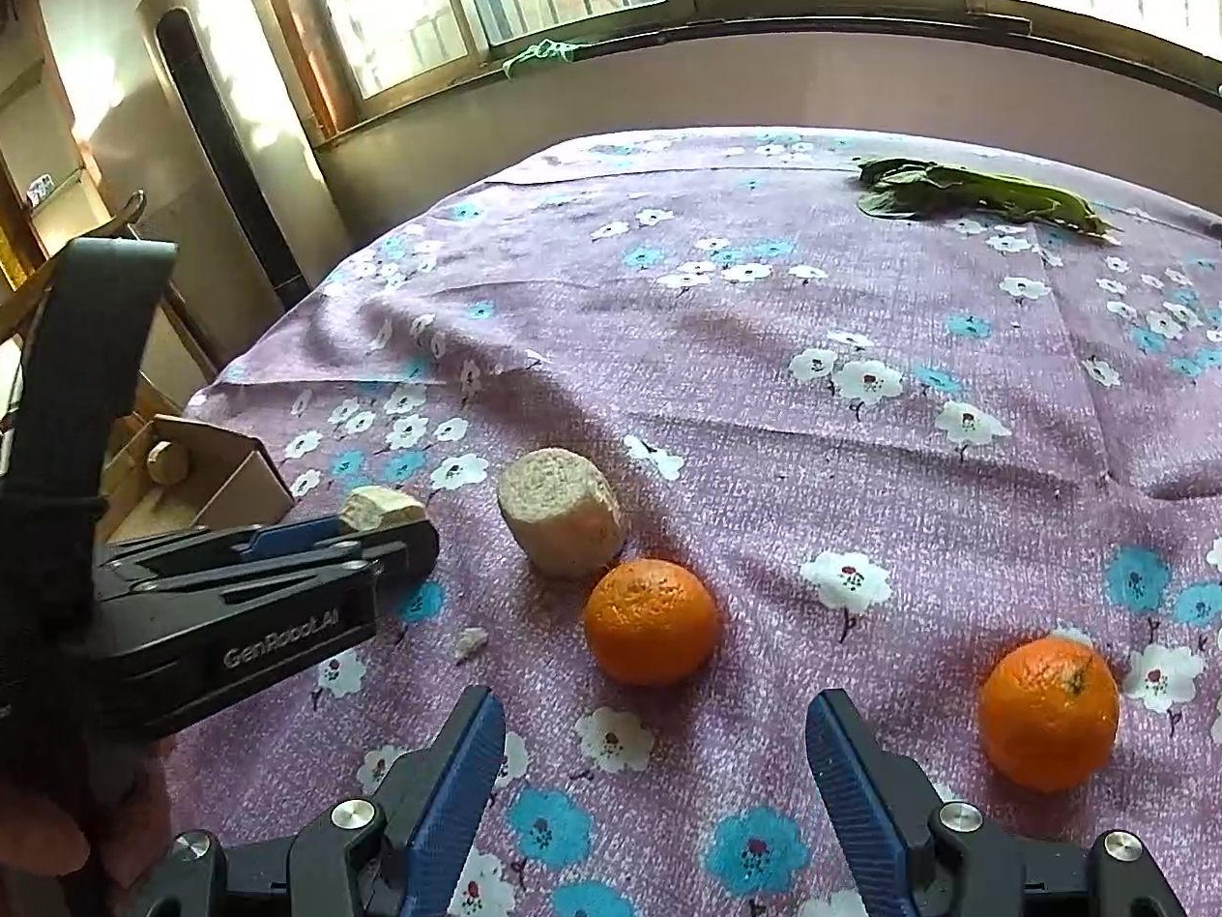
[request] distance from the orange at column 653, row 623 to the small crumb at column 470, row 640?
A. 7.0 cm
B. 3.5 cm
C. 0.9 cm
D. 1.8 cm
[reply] A
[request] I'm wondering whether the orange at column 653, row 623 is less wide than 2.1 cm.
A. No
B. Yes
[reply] A
